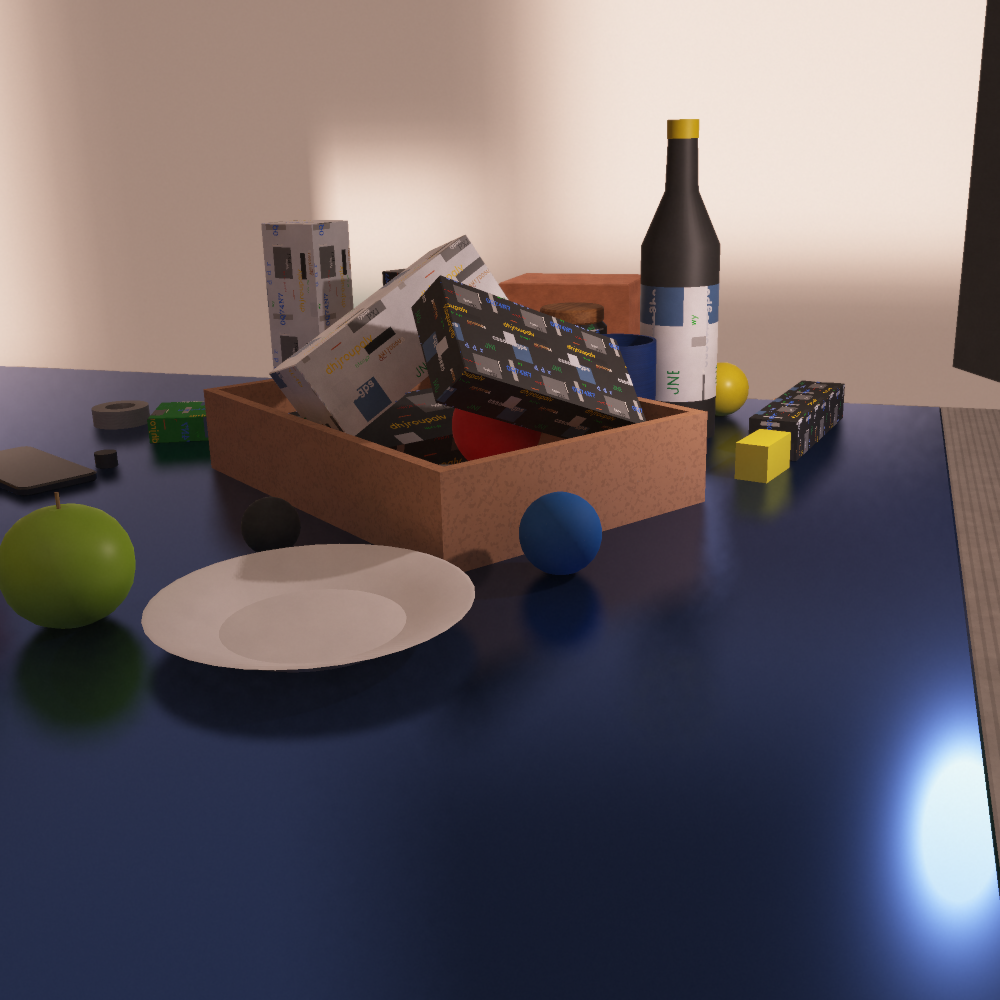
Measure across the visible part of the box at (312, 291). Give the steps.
Actual size: about 10.2 cm
Edges: (267, 295), (351, 288)
Apparent size = sqrt((351 - 267)^2 + (295 - 288)^2) = 84 px
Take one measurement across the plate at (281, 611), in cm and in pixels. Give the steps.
Actual size: about 19.6 cm
Edges: (142, 625), (474, 592)
Apparent size = sqrt((474 - 142)^2 + (625 - 592)^2) = 334 px
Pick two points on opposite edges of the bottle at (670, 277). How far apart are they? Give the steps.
Actual size: about 7.3 cm
Edges: (641, 277), (718, 279)
Apparent size = sqrt((718 - 641)^2 + (279 - 277)^2) = 77 px
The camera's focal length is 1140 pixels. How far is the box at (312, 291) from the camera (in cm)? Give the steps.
Depth = focal length * actual size / apparent size = 1140 * 10.2 / 84 = 138.4 cm
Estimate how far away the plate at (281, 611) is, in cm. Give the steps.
Depth = focal length * actual size / apparent size = 1140 * 19.6 / 334 = 66.9 cm
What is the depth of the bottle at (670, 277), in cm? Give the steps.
Depth = focal length * actual size / apparent size = 1140 * 7.3 / 77 = 108.1 cm
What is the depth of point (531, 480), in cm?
81.1
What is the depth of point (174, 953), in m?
0.421
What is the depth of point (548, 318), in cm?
91.7
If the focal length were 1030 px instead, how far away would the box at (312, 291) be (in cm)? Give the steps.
Depth = focal length * actual size / apparent size = 1030 * 10.2 / 84 = 125.1 cm
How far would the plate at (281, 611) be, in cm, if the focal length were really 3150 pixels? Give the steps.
Depth = focal length * actual size / apparent size = 3150 * 19.6 / 334 = 184.9 cm
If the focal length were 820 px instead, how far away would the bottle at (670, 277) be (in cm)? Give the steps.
Depth = focal length * actual size / apparent size = 820 * 7.3 / 77 = 77.7 cm
